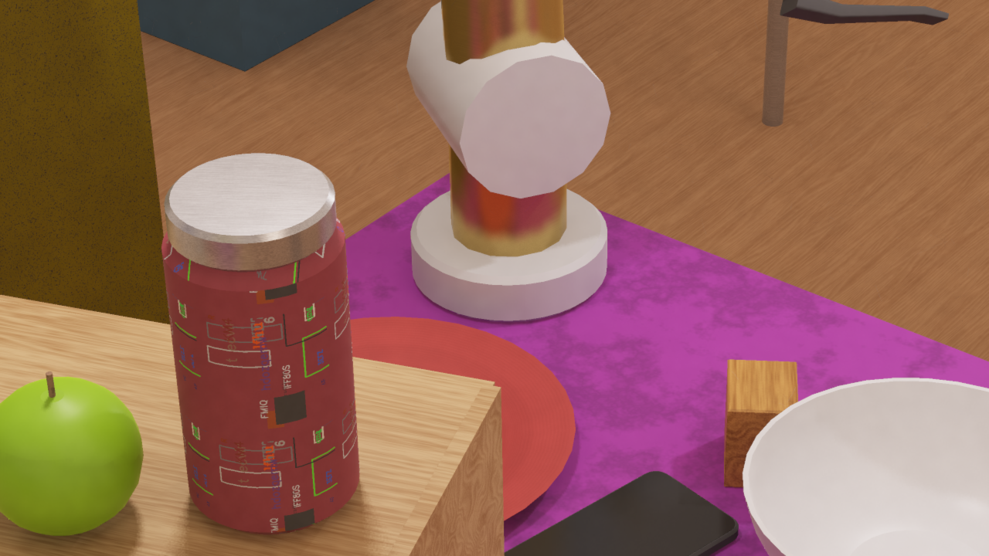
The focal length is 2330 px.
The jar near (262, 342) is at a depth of 82 centimeters.
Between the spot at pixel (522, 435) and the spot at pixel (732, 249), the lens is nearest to the spot at pixel (522, 435).
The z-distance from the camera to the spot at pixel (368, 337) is 145 centimeters.
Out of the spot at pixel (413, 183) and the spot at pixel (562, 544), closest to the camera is the spot at pixel (562, 544).
